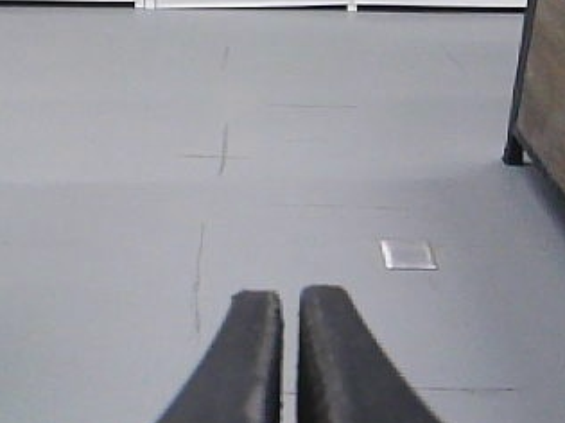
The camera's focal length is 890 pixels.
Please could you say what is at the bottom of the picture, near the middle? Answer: It is a pair of dark gripper fingers.
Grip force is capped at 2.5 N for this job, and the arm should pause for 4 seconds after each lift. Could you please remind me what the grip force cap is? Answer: 2.5 N
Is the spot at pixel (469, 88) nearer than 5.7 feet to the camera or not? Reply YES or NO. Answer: NO
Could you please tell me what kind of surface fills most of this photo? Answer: A smooth grey floor
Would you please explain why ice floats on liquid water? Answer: Ice floats because it is less dense than liquid water.
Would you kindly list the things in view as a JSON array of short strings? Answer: ["two dark gripper fingers", "small silvery square", "grey floor", "brown panel with a dark frame", "dark marks on the floor"]
